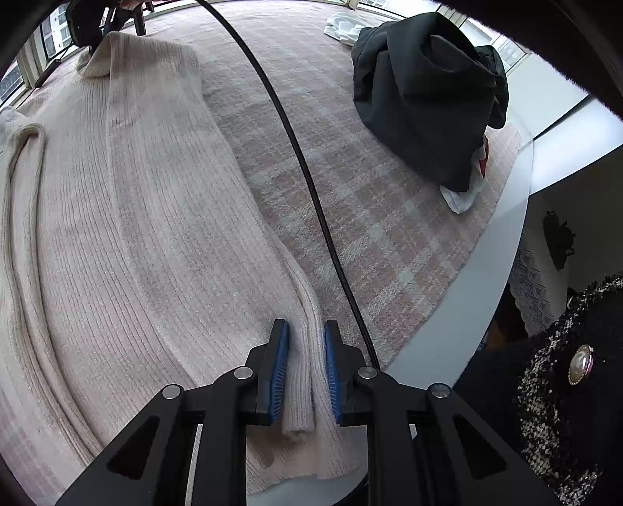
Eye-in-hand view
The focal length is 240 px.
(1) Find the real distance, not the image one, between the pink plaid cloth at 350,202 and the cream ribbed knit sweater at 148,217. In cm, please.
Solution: 13.5 centimetres
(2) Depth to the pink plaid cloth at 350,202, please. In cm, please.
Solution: 16.7 centimetres
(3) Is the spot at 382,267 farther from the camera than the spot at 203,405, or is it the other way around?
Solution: The spot at 382,267
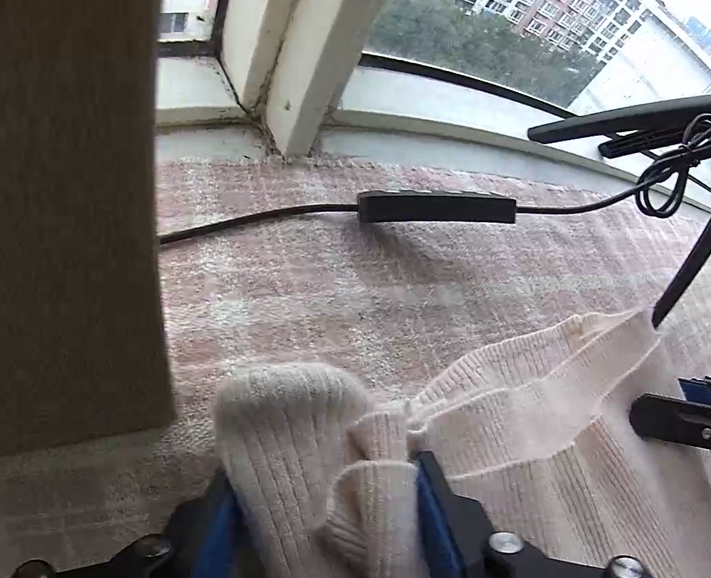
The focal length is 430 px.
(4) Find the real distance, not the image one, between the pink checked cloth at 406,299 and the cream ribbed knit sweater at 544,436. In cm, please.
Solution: 7.8 centimetres
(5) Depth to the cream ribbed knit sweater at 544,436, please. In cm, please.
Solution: 13.8 centimetres
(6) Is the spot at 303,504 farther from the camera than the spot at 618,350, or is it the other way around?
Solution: The spot at 618,350
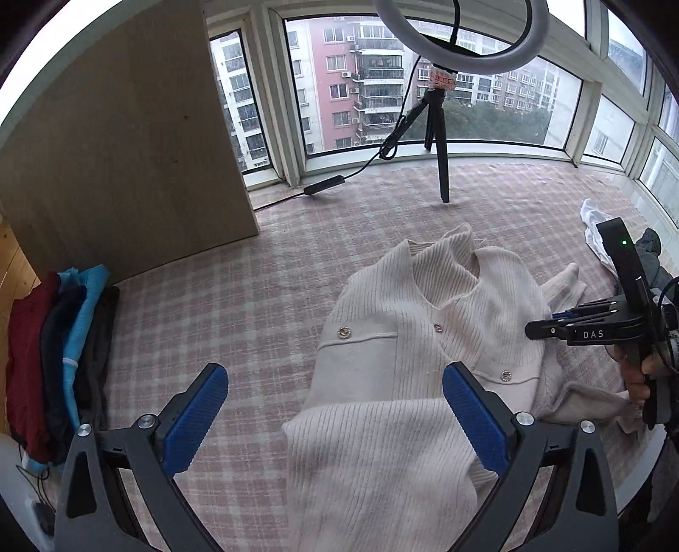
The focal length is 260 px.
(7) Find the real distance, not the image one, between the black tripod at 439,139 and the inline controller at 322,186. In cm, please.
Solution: 20.6 centimetres
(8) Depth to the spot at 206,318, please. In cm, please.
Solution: 29.2 centimetres
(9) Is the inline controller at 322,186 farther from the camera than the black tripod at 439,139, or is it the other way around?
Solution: The inline controller
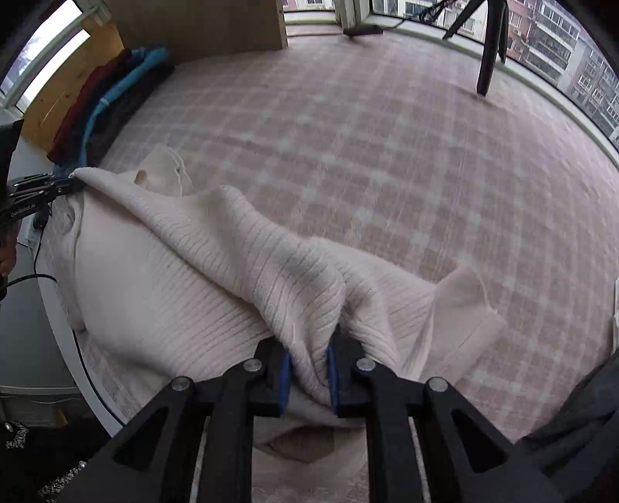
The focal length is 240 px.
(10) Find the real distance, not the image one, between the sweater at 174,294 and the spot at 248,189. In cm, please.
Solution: 11.0 centimetres
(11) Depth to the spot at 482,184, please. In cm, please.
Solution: 15.9 centimetres
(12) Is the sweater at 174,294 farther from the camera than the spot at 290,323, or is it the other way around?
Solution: The sweater at 174,294
